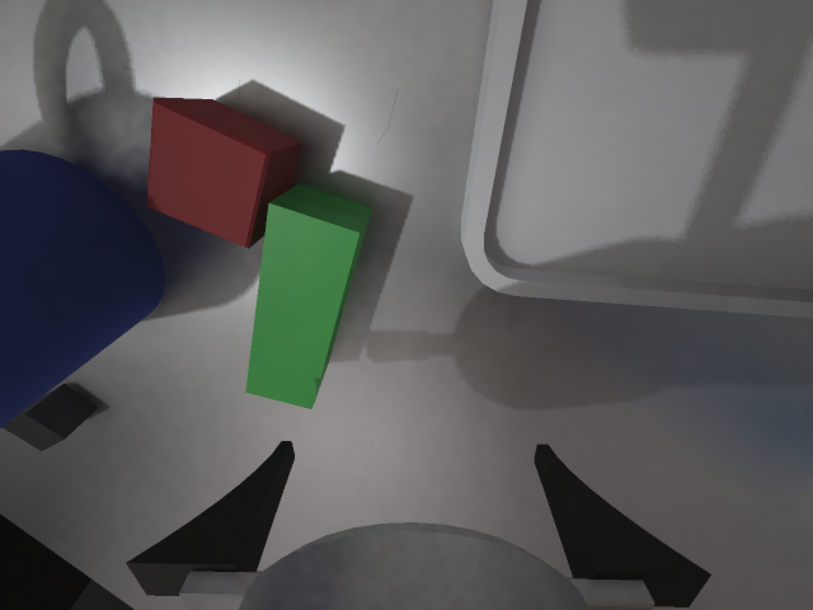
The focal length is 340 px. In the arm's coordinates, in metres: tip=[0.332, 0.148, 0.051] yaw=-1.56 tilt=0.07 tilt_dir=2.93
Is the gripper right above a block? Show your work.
Block: at (302, 291)
Going straight down, the gripper lands at: (415, 361)
Gap right in the image ≈ -0.040 m
Gap up in the image ≈ 0.059 m
Image right, in the arm's axes = (cos(yaw), sin(yaw)) = (cos(-1.56), sin(-1.56)) = (0.011, -1.000)
Image up, in the arm's axes = (-sin(yaw), cos(yaw)) = (1.000, 0.011)
Move = gap right × image right + gap up × image up = -0.040 × (0.011, -1.000) + 0.059 × (1.000, 0.011) = (0.059, 0.041) m
New position = tip + move = (0.332, 0.148) + (0.059, 0.041) = (0.391, 0.189) m
Distance to move = √(0.059² + 0.041²) = 0.072 m
Lined up (within 0.02 m)? 0.072 ≥ 0.02, so no
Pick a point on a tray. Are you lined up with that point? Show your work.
Tray: at (645, 154)
Going straight down, the gripper lands at: (415, 361)
Gap right in the image ≈ 0.084 m
Gap up in the image ≈ 0.102 m
Image right, in the arm's axes = (cos(yaw), sin(yaw)) = (cos(-1.56), sin(-1.56)) = (0.011, -1.000)
Image up, in the arm's axes = (-sin(yaw), cos(yaw)) = (1.000, 0.011)
Move = gap right × image right + gap up × image up = 0.084 × (0.011, -1.000) + 0.102 × (1.000, 0.011) = (0.103, -0.083) m
New position = tip + move = (0.332, 0.148) + (0.103, -0.083) = (0.435, 0.065) m
Distance to move = √(0.103² + (-0.083)²) = 0.132 m
Lined up (within 0.02 m)? 0.132 ≥ 0.02, so no
